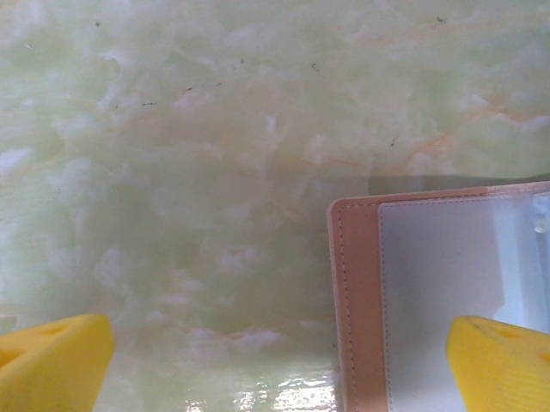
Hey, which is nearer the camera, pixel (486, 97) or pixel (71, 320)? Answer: pixel (71, 320)
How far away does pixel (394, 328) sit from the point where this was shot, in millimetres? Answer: 116
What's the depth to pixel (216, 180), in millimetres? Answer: 132
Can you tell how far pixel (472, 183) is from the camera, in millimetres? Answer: 129
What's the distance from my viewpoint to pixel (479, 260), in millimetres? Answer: 116
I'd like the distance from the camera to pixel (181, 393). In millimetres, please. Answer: 128
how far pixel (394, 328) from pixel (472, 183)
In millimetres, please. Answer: 63
